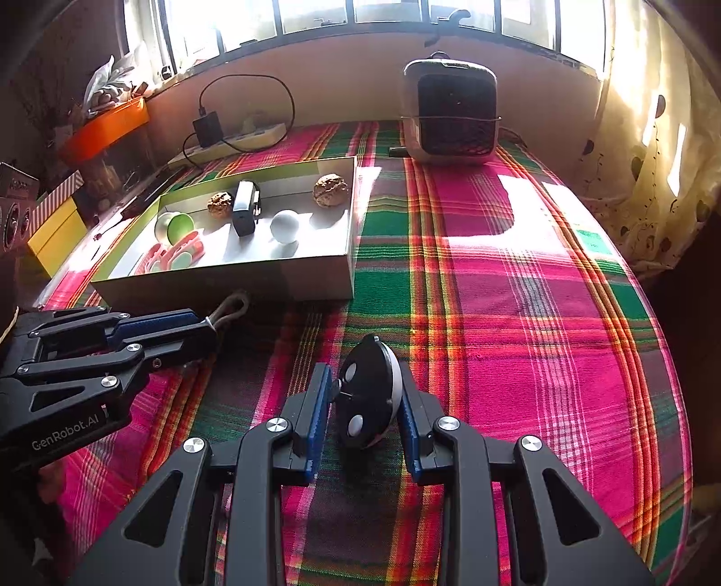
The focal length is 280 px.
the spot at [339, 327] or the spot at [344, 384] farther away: the spot at [339, 327]
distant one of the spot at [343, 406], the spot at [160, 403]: the spot at [160, 403]
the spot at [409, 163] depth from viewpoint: 0.30 m
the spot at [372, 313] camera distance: 0.16 m
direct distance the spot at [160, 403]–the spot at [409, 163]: 0.34 m
